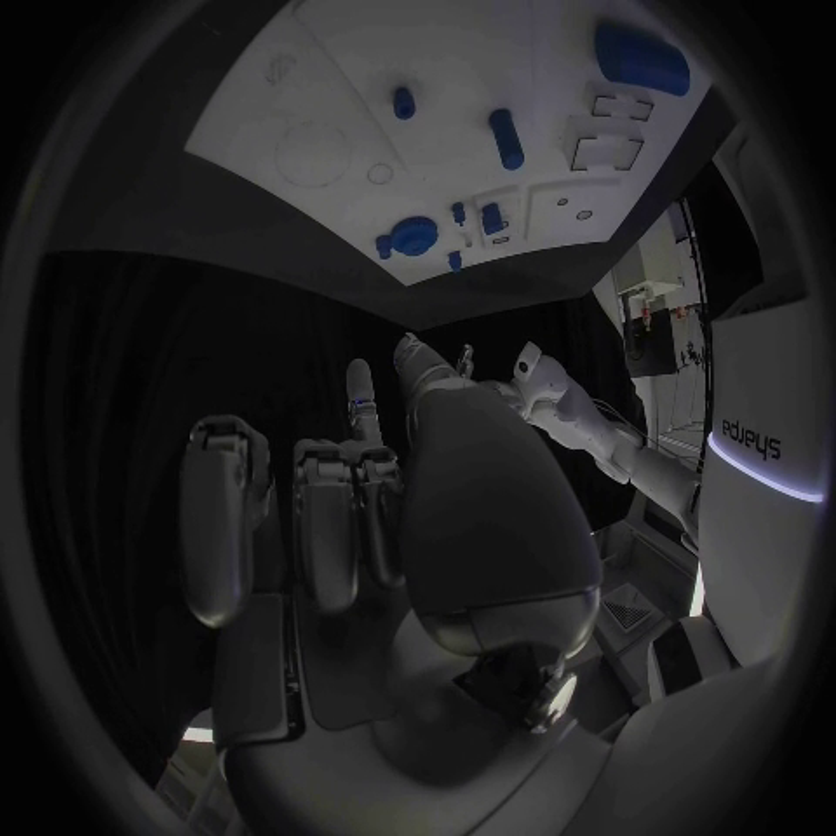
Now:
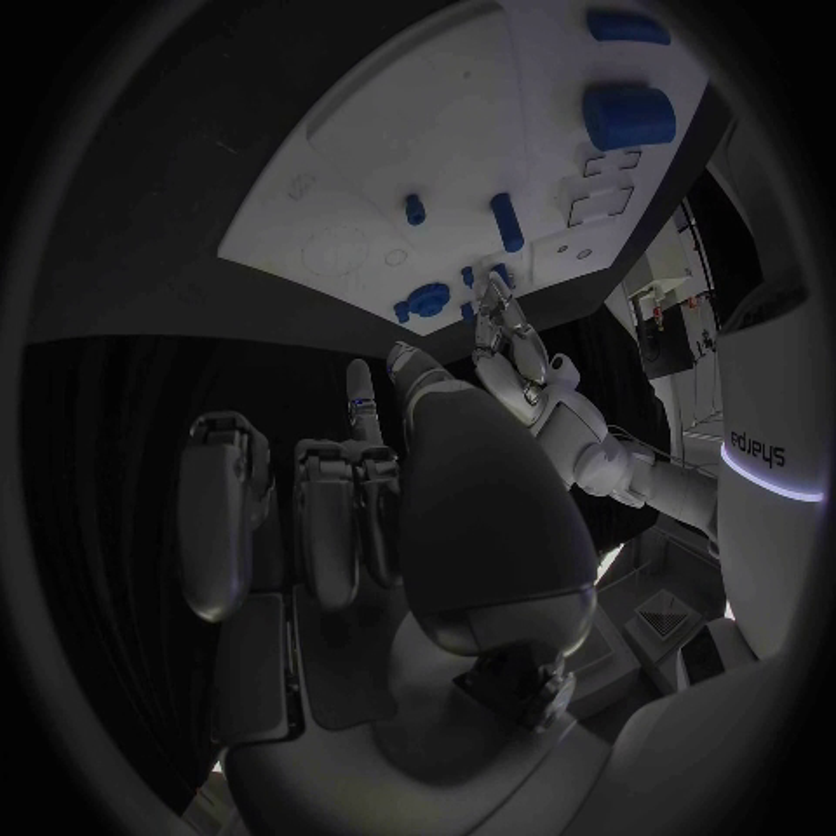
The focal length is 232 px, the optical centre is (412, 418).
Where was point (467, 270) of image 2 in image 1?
[458, 207]
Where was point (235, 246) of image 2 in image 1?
[204, 137]
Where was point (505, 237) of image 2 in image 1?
[504, 152]
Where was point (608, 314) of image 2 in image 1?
[596, 304]
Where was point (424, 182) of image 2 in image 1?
[416, 75]
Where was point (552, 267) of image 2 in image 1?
[550, 224]
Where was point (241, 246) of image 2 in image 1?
[210, 138]
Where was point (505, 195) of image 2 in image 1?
[506, 112]
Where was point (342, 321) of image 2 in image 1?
[318, 251]
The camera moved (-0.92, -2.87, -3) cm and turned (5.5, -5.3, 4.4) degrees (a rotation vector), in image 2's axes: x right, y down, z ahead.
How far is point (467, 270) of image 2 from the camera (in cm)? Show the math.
Same point in image 1: (458, 207)
Lens distortion: too large to triangulate
Depth ≈ 26.2 cm
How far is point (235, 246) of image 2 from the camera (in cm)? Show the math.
Same point in image 1: (204, 137)
Lens distortion: too large to triangulate
Depth ≈ 13.1 cm
